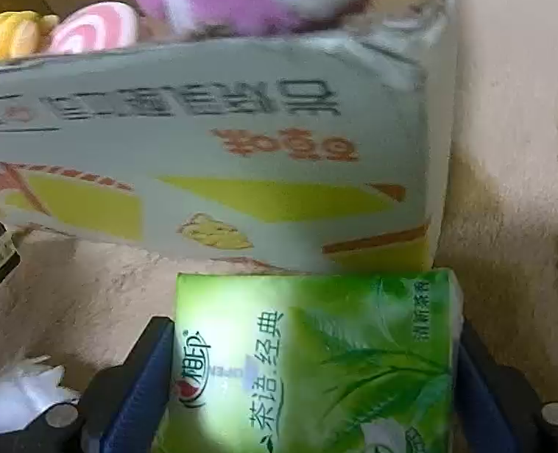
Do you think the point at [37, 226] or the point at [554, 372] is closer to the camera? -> the point at [554, 372]
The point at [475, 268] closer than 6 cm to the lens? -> nope
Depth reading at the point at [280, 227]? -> 11.5 cm
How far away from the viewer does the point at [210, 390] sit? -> 10.6 cm
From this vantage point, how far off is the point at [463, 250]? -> 14.0 cm
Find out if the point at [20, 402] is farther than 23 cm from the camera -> nope
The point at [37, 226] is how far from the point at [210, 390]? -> 13.1 cm
